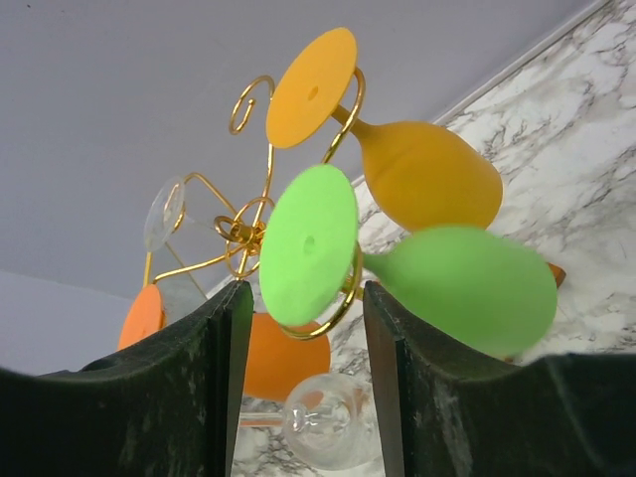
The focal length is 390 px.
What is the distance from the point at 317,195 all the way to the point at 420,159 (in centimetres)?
10.3

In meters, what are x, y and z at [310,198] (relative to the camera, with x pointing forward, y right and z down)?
(0.186, -0.005, -0.021)

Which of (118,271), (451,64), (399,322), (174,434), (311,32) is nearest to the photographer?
(174,434)

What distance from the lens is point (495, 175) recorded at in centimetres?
29.1

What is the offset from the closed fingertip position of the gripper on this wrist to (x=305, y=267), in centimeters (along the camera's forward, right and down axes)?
(2.1, -0.1, -0.8)

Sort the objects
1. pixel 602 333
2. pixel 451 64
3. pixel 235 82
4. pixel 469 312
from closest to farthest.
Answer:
pixel 469 312 → pixel 602 333 → pixel 235 82 → pixel 451 64

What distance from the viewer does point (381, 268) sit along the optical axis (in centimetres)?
21.7

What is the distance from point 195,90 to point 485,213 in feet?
1.353

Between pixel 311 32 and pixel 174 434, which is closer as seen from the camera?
pixel 174 434

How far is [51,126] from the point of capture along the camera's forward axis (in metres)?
0.522

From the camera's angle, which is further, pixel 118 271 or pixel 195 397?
pixel 118 271

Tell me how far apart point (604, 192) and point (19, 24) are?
0.654 m

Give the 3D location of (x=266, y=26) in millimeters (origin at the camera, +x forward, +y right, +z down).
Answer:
(465, -65, -259)

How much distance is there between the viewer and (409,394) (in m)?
0.072

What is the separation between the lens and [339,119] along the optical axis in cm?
20.8

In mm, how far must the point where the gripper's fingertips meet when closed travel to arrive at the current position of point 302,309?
15

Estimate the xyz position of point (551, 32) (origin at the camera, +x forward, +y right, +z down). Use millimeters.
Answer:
(524, 313, -285)

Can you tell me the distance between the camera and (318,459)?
275 mm

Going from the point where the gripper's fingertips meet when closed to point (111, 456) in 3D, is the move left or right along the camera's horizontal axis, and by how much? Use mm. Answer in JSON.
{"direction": "left", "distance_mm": 25}

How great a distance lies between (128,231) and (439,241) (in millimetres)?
667

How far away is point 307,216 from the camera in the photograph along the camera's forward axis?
182 millimetres

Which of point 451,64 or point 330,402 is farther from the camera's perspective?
point 451,64

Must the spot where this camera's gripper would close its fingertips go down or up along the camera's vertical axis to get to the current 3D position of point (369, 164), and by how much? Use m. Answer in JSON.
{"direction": "up", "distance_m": 0.071}

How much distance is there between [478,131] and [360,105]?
0.419 meters

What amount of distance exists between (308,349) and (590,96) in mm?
439

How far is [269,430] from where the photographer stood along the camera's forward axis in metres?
0.635

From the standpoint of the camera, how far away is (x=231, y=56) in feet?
1.599
